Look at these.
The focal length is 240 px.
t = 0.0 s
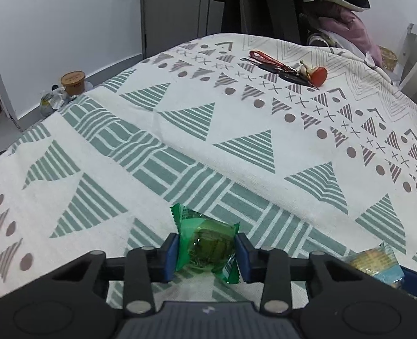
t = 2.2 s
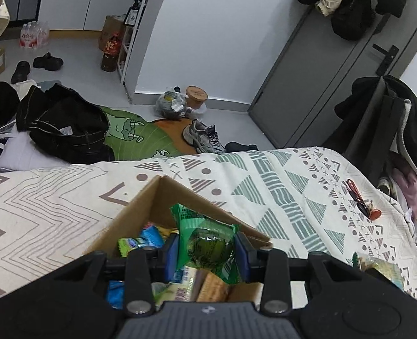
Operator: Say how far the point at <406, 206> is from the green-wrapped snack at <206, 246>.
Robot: 0.967 meters
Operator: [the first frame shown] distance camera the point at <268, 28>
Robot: 0.547 meters
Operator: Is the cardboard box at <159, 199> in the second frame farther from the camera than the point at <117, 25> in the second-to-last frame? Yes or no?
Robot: no
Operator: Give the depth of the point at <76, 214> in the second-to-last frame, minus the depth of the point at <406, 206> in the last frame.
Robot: -0.489 meters
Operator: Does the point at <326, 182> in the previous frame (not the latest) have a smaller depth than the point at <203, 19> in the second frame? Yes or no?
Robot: yes
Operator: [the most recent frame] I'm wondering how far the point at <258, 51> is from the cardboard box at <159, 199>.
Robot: 1.457 meters
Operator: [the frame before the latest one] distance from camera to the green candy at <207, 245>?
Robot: 0.137 meters
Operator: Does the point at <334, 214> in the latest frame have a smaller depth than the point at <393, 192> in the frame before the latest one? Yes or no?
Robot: no
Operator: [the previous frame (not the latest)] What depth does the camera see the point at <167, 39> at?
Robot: 1.266 meters
